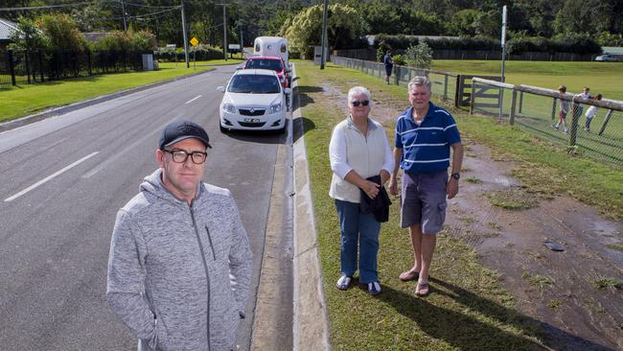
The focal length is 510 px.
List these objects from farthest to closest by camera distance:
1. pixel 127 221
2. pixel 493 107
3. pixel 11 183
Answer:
pixel 493 107 > pixel 11 183 > pixel 127 221

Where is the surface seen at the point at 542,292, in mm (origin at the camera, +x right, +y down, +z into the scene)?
(2106, 1060, 4617)

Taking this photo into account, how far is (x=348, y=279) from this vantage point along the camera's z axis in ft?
15.5

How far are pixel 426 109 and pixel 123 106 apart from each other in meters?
16.5

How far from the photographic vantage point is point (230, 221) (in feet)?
8.23

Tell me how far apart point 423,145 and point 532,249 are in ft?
7.08

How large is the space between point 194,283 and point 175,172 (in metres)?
0.52

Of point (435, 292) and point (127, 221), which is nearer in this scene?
point (127, 221)

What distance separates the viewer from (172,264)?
91.1 inches

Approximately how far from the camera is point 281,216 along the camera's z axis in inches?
288

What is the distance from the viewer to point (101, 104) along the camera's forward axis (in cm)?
1980

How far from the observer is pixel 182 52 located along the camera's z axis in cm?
7656

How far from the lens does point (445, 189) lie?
14.7 feet

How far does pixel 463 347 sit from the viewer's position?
12.3 feet

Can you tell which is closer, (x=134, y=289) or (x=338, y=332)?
(x=134, y=289)

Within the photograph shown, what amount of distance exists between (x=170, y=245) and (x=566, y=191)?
7.06 m

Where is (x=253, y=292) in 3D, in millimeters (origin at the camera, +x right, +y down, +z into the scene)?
(-573, 1151, 5016)

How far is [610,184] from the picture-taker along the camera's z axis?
26.5 ft

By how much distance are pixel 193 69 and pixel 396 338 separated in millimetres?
45483

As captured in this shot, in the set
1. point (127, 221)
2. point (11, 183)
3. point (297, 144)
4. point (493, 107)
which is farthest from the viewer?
point (493, 107)

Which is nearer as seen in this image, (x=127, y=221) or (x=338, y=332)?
(x=127, y=221)

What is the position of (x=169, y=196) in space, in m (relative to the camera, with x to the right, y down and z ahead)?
(-0.65, 0.09, 2.31)

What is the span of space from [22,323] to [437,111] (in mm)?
3977
